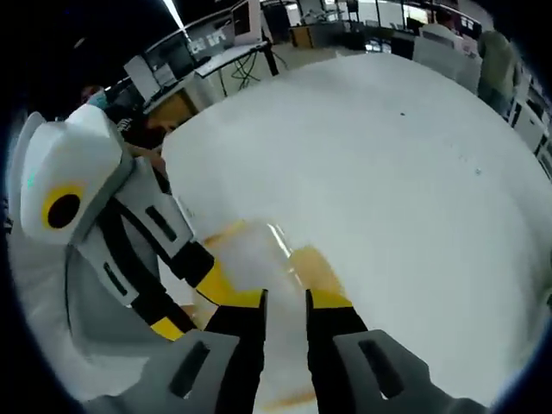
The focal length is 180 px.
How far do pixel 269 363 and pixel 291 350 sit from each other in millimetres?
33

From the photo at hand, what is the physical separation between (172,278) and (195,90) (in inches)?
68.25

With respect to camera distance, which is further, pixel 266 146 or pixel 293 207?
pixel 266 146

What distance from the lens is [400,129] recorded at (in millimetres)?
284

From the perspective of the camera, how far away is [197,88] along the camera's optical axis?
1.290 m

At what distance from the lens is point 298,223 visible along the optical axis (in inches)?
9.54

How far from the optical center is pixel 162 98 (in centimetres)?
119.3

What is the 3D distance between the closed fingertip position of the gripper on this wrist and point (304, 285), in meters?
0.081

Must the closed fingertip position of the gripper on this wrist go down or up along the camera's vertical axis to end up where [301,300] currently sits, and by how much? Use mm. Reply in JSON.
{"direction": "down", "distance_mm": 50}

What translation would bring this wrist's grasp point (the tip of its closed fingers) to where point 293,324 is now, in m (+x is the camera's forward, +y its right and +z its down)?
(0.052, 0.001, 0.076)

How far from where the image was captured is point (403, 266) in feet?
0.583

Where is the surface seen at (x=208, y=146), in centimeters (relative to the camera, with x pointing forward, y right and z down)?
(40.8, -18.6, -15.8)

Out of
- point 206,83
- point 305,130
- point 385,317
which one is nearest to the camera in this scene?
point 385,317

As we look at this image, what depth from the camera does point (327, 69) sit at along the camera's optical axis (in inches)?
20.31

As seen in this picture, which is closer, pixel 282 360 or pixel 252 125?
pixel 282 360

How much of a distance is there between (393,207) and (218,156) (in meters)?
0.346

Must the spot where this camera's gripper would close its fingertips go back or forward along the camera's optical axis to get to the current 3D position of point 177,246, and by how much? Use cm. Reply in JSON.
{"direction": "back", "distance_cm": 3.3}

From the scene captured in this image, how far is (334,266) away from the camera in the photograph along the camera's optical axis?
8.01 inches

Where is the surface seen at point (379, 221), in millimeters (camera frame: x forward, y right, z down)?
(214, 126, 15)

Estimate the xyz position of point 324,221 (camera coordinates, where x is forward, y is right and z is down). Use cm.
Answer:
(23.5, 5.4, 1.5)

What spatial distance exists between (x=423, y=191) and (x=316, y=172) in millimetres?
173

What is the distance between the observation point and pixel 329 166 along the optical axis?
278 mm

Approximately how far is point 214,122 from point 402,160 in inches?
19.58

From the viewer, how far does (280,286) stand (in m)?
0.207

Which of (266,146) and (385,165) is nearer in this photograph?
(385,165)

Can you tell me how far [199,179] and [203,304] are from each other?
0.245 m

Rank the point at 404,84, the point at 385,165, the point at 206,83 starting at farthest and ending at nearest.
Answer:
the point at 206,83 > the point at 404,84 > the point at 385,165
